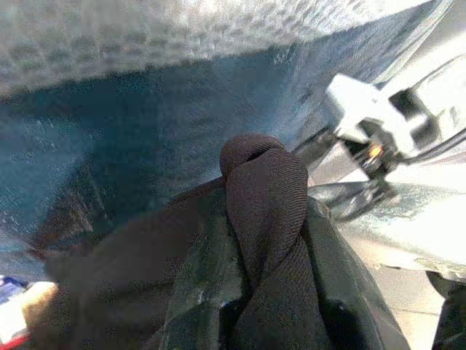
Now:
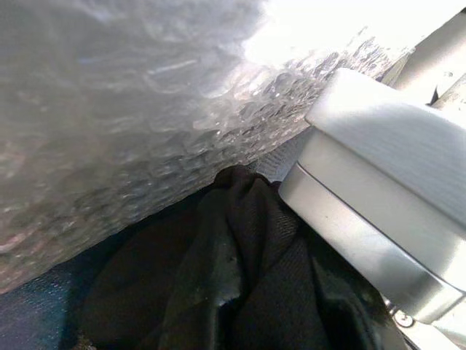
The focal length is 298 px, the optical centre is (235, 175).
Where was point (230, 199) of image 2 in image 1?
on the gripper
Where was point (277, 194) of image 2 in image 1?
on the gripper
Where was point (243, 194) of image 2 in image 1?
on the gripper
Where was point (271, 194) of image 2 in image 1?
on the gripper
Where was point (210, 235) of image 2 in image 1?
on the gripper
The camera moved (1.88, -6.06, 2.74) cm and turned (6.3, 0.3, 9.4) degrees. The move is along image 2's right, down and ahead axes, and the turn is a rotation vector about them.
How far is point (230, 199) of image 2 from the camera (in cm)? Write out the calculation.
Match in image 1: it moves with the camera, so can't triangulate
Estimated depth ≈ 7.5 cm
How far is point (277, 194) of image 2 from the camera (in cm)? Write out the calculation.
Match in image 1: it moves with the camera, so can't triangulate
Estimated depth ≈ 7.2 cm
